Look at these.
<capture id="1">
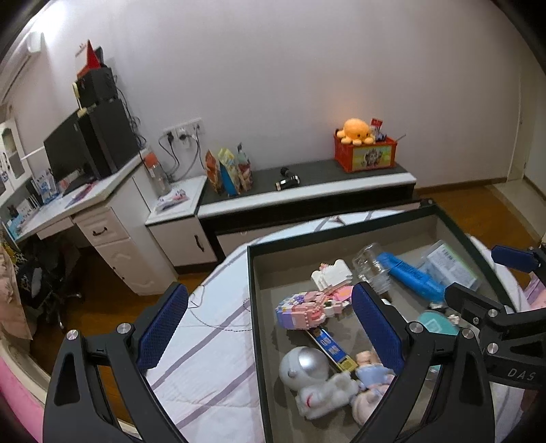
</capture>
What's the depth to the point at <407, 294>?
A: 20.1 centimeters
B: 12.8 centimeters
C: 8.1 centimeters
A: 20.1 centimeters
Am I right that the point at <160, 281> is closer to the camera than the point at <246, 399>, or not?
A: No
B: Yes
A: No
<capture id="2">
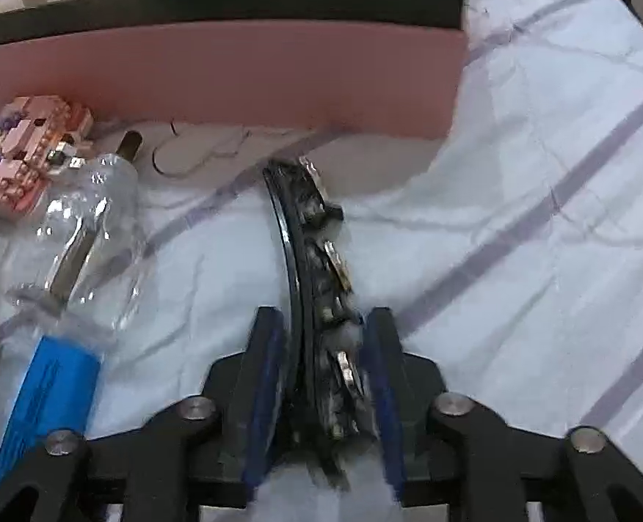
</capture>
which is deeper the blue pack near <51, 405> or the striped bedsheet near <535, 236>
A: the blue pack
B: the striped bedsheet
B: the striped bedsheet
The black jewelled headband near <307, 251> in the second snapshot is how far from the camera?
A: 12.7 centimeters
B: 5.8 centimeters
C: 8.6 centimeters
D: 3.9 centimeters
A: 12.7 centimeters
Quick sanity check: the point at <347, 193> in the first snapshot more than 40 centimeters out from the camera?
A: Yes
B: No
A: Yes
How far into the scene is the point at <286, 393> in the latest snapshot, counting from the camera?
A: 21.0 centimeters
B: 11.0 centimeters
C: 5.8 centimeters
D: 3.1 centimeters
B: 11.0 centimeters
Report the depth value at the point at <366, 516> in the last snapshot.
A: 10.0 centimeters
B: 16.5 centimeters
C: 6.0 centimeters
A: 10.0 centimeters
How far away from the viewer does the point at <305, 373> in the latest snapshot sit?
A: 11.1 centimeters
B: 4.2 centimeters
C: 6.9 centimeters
A: 11.1 centimeters
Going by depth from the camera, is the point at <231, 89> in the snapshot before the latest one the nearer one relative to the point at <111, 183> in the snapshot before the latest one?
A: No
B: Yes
A: No
